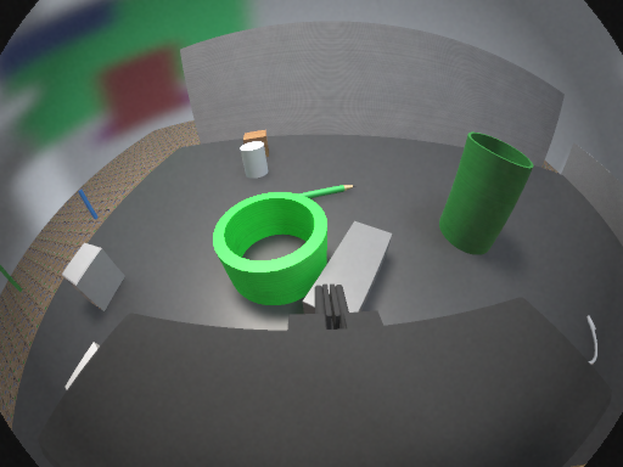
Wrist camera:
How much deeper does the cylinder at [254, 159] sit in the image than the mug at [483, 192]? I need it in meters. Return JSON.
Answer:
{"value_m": 0.152}
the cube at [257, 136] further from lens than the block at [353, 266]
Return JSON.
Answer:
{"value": true}
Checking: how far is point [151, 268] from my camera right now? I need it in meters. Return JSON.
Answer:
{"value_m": 0.210}
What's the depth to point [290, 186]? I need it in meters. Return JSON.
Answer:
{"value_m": 0.310}
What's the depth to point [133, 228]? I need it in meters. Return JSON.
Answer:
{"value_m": 0.265}
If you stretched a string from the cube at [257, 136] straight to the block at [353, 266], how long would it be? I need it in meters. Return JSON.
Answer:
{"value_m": 0.304}
